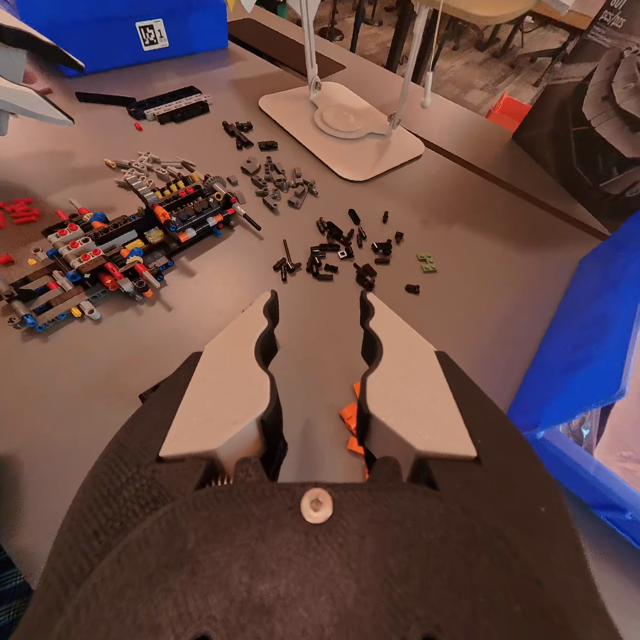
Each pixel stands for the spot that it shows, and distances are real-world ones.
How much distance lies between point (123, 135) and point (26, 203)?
14.0 centimetres

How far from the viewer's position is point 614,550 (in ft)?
0.621

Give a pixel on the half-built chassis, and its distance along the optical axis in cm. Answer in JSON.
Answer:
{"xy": [114, 249], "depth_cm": 22.5}

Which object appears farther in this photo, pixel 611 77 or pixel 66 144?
pixel 611 77

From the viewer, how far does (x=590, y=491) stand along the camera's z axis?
0.168m

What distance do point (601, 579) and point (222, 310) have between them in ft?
1.101

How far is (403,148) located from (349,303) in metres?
0.287

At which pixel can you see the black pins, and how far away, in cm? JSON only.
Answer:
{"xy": [332, 249], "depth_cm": 28.5}

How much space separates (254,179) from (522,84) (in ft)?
12.138

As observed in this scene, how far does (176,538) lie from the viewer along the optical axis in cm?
4.5

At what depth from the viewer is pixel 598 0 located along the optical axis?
110.9 cm

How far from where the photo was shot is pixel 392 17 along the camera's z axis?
3.013 m

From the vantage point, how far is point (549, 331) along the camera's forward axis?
26.4 centimetres

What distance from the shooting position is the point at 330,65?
50.0 cm

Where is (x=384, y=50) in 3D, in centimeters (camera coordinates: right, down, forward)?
(60.4, -254.1, 252.9)

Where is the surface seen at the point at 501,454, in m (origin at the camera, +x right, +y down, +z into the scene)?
(0.042, 0.031, 0.062)

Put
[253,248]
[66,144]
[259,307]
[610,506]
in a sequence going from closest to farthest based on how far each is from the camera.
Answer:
[259,307], [610,506], [253,248], [66,144]

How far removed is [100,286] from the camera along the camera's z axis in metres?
0.225

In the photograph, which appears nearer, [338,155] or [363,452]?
[363,452]
